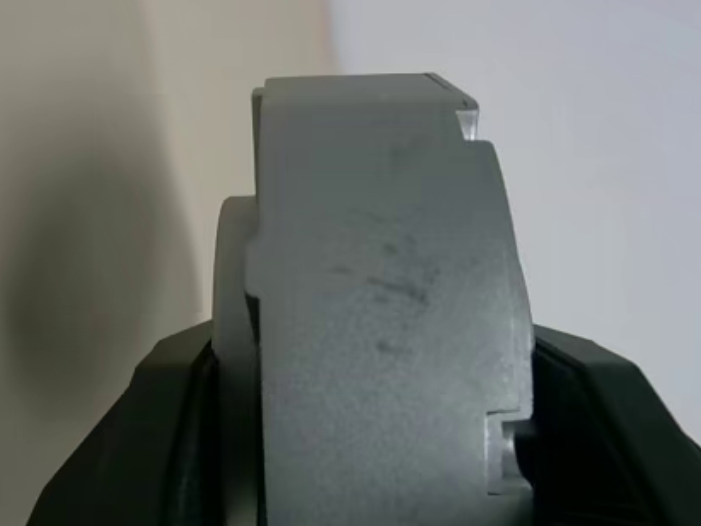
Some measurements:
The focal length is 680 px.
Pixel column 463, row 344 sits 3 inches from the camera.
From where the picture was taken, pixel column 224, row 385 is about 3 inches away.
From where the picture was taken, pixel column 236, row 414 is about 3 inches away.
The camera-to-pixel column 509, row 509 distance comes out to 3 inches.
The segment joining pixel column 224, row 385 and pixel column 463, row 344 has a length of 1 inch.
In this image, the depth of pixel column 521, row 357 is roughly 3 inches.
